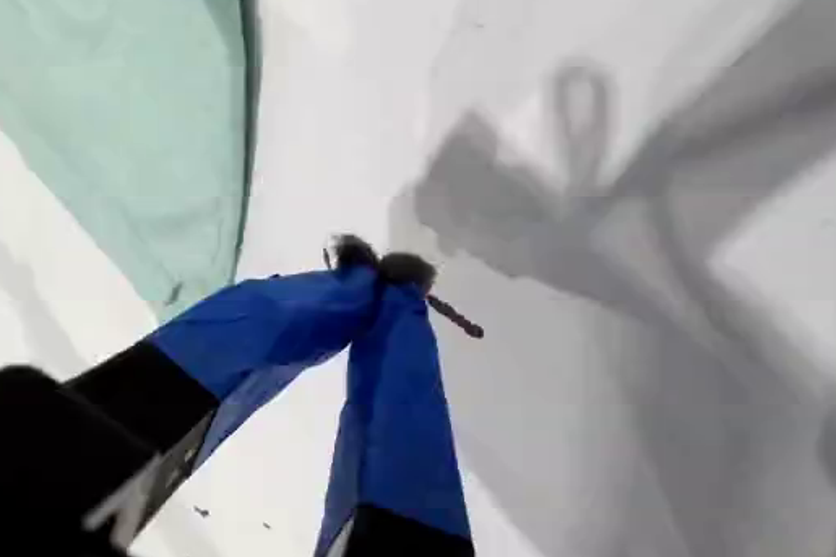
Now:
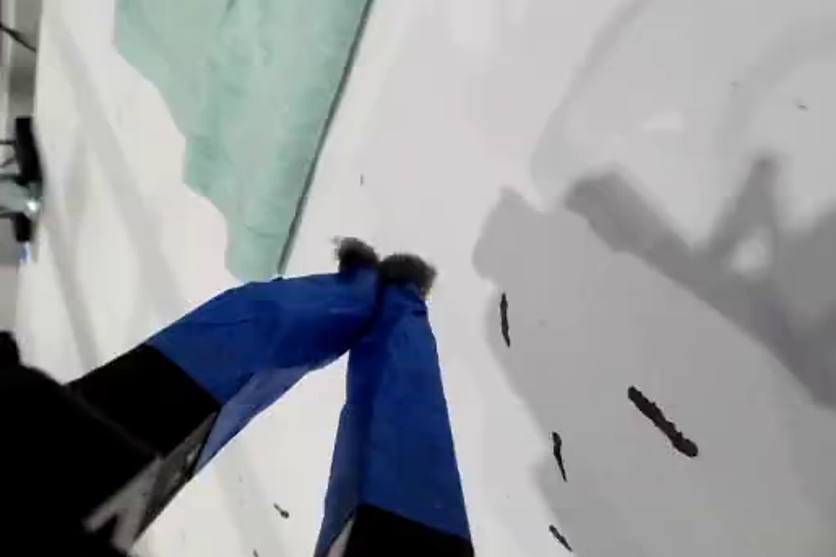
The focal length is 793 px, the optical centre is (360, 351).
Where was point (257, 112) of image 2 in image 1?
[87, 138]
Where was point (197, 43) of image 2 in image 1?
[21, 89]
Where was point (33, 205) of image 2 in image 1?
out of view
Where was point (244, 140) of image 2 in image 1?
[82, 167]
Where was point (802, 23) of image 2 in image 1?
out of view
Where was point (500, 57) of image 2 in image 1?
[273, 34]
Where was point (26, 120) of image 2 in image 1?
out of view
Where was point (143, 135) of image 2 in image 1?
out of view
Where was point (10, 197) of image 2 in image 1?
out of view
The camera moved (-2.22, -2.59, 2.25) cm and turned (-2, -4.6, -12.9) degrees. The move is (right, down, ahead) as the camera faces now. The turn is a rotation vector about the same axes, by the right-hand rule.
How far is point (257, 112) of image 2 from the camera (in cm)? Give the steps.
Same point in image 1: (87, 138)
Lens distortion: small
Without the rotation = (87, 138) rotated by (2, 4.6, 12.9) degrees = (210, 65)
Disparity in x = 210 - 257 = -47 px
Pixels from centre = 210 - 360 = -150 px
Depth = (focal length × move right - pixels from centre × move ahead) / disparity = (793 × (-2.22) - (-150) × 2.25) / (-47) = (-1760.46 - (-337.5)) / (-47) = -1422.96 / (-47) = 30.3 cm
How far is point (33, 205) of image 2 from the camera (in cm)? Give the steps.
Same point in image 1: out of view, so can't triangulate
Depth by eye ≈ 69.4 cm
